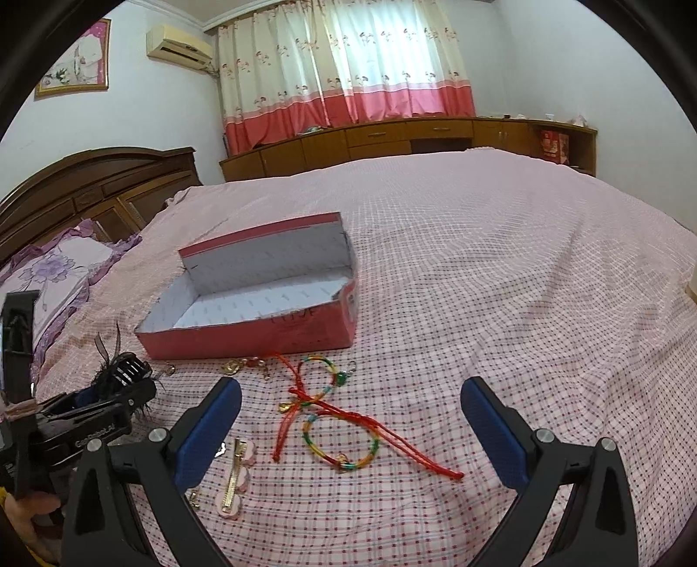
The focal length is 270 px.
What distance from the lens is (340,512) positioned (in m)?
0.118

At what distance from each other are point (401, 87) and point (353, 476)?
2711mm

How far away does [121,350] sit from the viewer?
11.85 inches

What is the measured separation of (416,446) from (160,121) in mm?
2113

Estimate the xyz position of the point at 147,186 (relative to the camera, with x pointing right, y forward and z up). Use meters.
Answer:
(-1.092, 1.028, 0.634)

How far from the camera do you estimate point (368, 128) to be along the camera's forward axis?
1824mm

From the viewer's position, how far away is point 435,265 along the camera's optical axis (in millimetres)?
303

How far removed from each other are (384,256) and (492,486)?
0.300 meters

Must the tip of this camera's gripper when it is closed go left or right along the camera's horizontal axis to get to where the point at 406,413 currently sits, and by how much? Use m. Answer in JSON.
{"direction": "right", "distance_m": 0.036}

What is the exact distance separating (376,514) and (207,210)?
110.1 cm

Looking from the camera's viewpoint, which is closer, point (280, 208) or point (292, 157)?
point (280, 208)

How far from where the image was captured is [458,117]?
168.8cm

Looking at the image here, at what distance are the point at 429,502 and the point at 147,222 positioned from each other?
4.704 feet

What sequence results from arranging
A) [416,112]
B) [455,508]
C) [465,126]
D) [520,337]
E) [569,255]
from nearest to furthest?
[455,508] → [520,337] → [569,255] → [465,126] → [416,112]

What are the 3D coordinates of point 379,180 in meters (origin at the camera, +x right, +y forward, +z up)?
(0.084, 0.731, 0.363)

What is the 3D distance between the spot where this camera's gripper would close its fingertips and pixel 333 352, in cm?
10.8

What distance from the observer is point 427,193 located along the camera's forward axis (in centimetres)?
55.2

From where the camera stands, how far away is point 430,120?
1739 millimetres

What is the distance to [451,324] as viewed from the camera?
22.6 cm

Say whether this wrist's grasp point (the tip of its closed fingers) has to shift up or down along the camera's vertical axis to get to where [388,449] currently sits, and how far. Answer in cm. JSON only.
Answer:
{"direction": "down", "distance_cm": 5.4}

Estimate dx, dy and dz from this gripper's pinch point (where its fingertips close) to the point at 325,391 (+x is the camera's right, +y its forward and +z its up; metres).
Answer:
(-0.020, 0.067, -0.030)

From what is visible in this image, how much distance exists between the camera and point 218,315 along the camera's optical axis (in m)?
0.325

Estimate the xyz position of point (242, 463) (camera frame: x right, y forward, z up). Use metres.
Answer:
(-0.074, 0.151, -0.109)

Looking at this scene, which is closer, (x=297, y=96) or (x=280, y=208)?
(x=280, y=208)

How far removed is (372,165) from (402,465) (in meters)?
1.043

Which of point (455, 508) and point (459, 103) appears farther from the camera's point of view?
point (459, 103)

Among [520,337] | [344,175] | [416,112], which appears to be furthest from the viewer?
[416,112]
